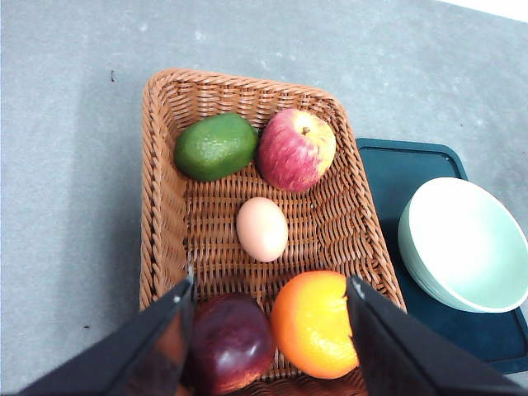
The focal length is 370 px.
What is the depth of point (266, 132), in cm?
34.1
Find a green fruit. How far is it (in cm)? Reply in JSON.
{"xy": [215, 146], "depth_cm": 31.8}
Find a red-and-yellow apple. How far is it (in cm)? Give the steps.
Location: (296, 148)
Edges: (275, 186), (314, 115)
Size in pixels = sqrt((314 - 275)^2 + (186 - 115)^2) = 81 px
Real size: about 7.6 cm
Depth = focal length * real size / size in pixels = 370 * 7.6 / 81 = 34.7 cm
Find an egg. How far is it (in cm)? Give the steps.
Location: (261, 230)
Edges: (262, 197), (262, 261)
Size in pixels = 261 - 197 = 64 px
Real size: about 5.6 cm
Depth = focal length * real size / size in pixels = 370 * 5.6 / 64 = 32.4 cm
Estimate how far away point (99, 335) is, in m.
0.282
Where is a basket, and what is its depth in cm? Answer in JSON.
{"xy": [166, 207], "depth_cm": 29.4}
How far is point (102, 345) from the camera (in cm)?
8.5
